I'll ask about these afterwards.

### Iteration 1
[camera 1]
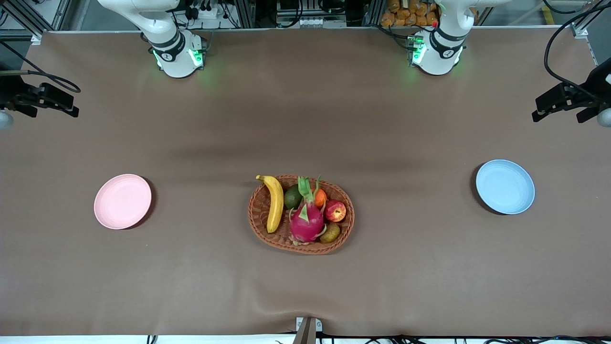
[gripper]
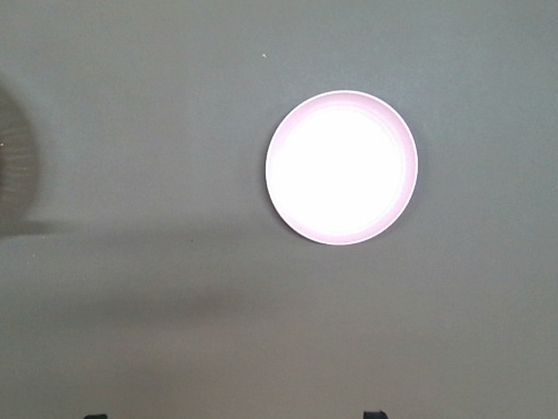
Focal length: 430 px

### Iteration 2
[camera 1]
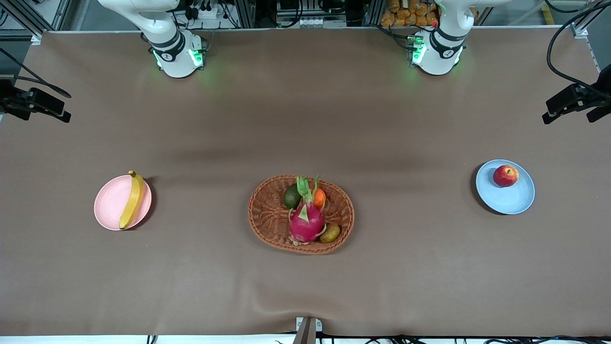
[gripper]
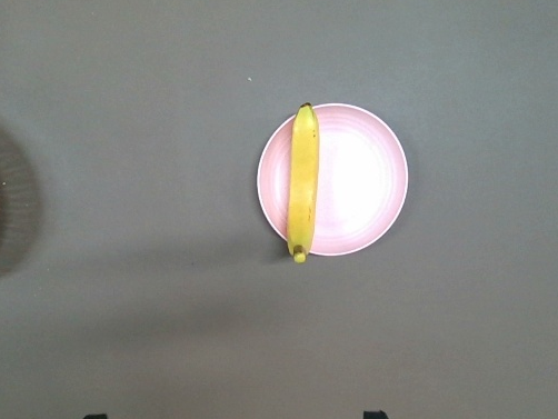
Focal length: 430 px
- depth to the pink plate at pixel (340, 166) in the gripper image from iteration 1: 57.3 centimeters
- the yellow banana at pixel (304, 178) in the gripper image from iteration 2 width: 3.3 centimeters
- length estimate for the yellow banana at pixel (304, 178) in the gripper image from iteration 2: 18.8 centimeters
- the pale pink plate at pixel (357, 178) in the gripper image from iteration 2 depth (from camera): 58.0 centimeters
